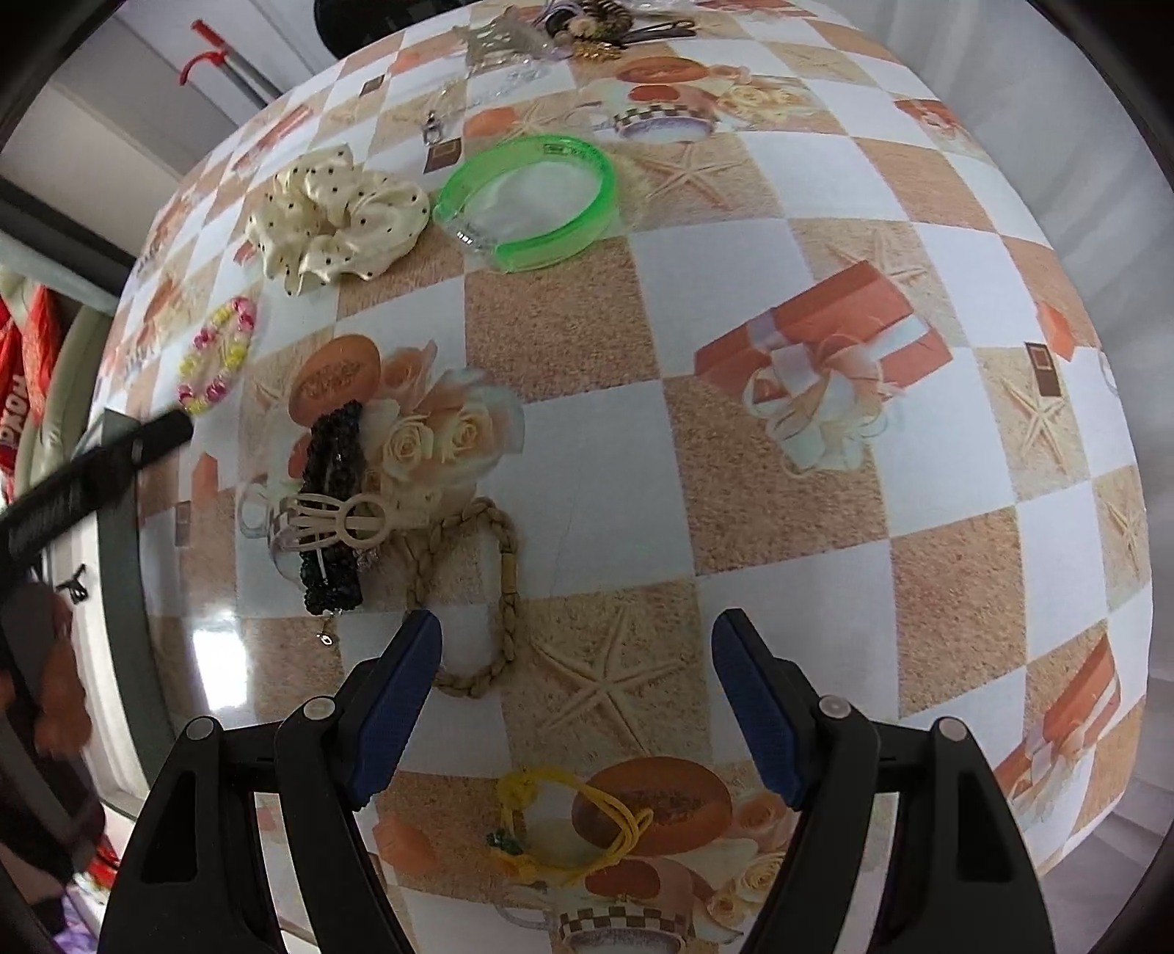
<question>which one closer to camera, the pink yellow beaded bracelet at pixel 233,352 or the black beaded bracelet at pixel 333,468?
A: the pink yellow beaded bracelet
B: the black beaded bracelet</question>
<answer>B</answer>
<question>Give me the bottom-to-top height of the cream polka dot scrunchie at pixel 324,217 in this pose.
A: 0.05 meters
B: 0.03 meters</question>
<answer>A</answer>
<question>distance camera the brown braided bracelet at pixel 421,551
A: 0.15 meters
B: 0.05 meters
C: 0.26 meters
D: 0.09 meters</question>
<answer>A</answer>
